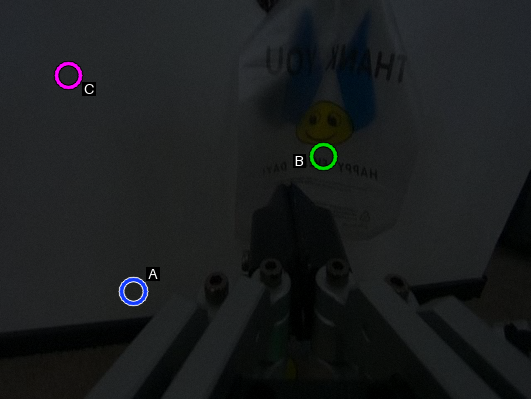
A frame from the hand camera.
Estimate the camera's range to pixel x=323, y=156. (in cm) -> 48.7 centimetres
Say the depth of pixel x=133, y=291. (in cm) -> 53.8 centimetres
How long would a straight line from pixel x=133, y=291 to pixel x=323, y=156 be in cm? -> 42.0 centimetres
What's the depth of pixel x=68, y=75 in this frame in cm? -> 37.8 centimetres
